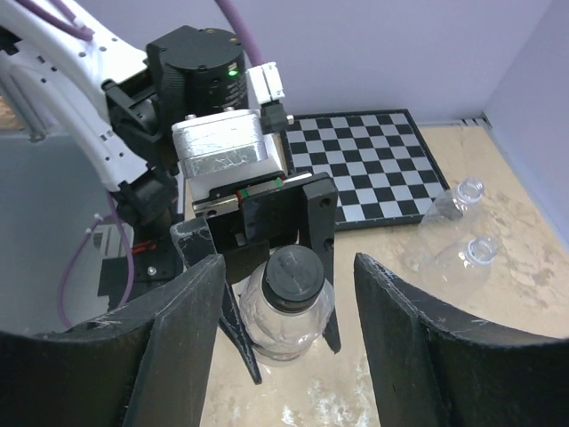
**Question:** Which lateral direction should the bottle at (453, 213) be displaced in so that it is horizontally centred in the frame, the camera remaining stationary?
**Answer:** left

**Question:** one word, left or right: which side of the bottle is the black cap at (293, 277) on in the picture?
**Answer:** left

**Question:** Does the black cap at (293, 277) measure more than 6 cm in width? Return a boolean.
**Answer:** False

**Question:** If the black cap at (293, 277) is the reference, is the bottle farther from the camera or closer?
**Answer:** farther

**Question:** which way does the chessboard at (378, 159) move in the image to get to the black cap at (293, 277), up or down?
**Answer:** down

